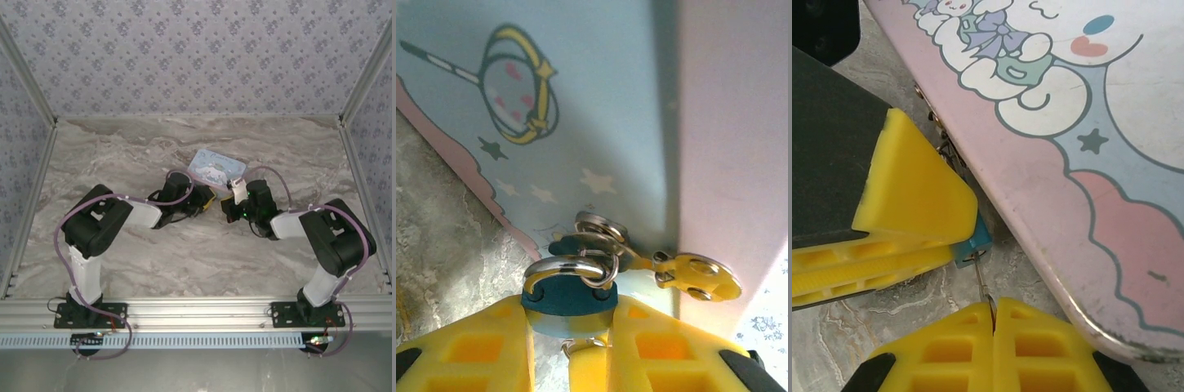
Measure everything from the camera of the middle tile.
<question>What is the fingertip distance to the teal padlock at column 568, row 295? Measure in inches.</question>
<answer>Roughly 0.5 in</answer>
